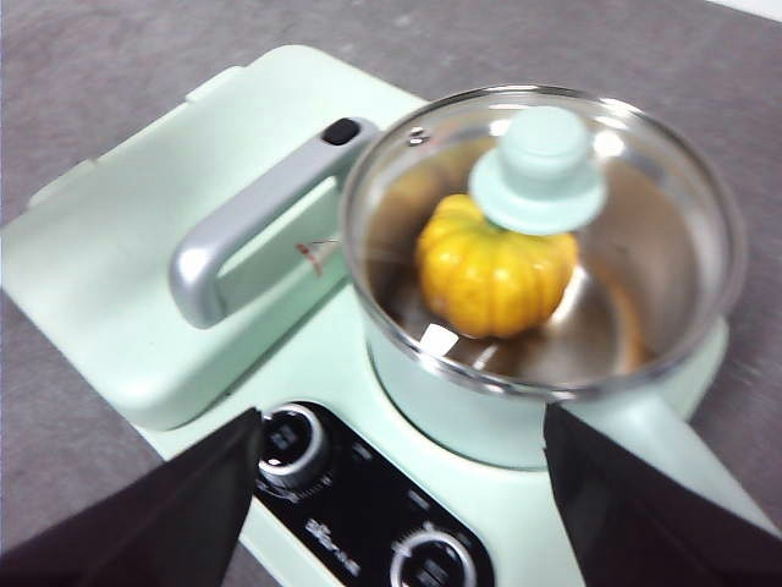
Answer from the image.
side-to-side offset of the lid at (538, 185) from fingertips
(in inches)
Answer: right: 1.9 in
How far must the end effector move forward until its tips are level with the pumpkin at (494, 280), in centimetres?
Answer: 14.0 cm
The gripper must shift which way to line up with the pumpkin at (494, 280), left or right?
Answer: right
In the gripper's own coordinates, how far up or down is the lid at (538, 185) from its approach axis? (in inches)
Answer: up: 1.5 in
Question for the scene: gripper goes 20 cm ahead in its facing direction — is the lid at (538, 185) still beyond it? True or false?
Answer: false
